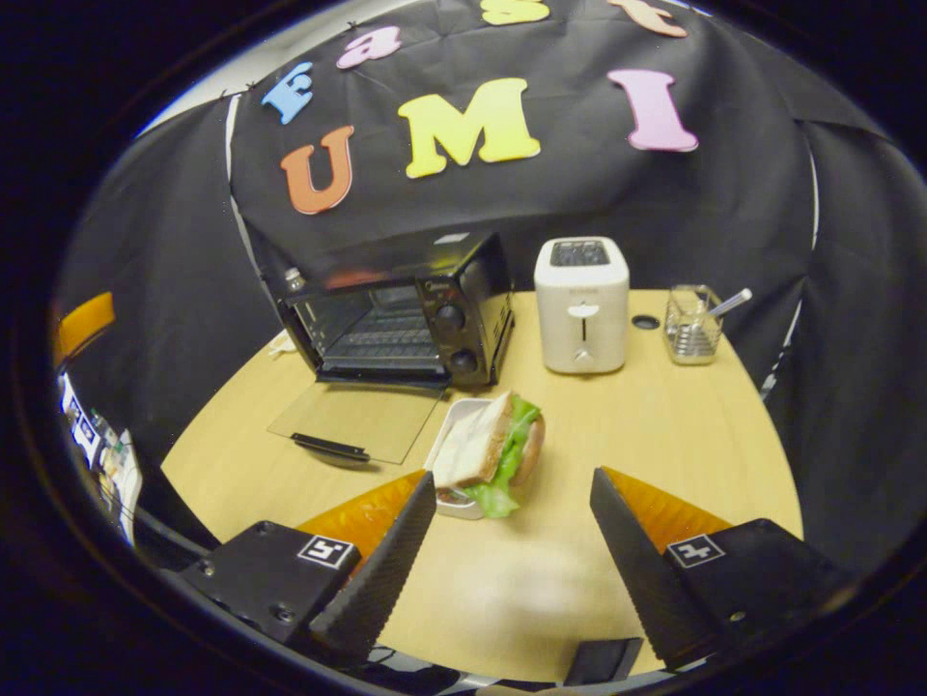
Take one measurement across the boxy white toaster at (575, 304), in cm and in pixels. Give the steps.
Physical size ≈ 11.4 cm
Opposite edges: (538, 304), (627, 304)
Size in pixels = 627 − 538 = 89 px
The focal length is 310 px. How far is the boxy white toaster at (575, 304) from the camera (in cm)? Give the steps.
Distance from the camera = focal length × physical size ÷ size in pixels = 310 × 11.4 ÷ 89 = 39.7 cm
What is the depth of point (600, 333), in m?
0.391
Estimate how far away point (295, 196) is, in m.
0.700
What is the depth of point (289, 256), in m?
0.837
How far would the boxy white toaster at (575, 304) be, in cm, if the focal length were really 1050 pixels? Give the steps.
Distance from the camera = focal length × physical size ÷ size in pixels = 1050 × 11.4 ÷ 89 = 134.5 cm
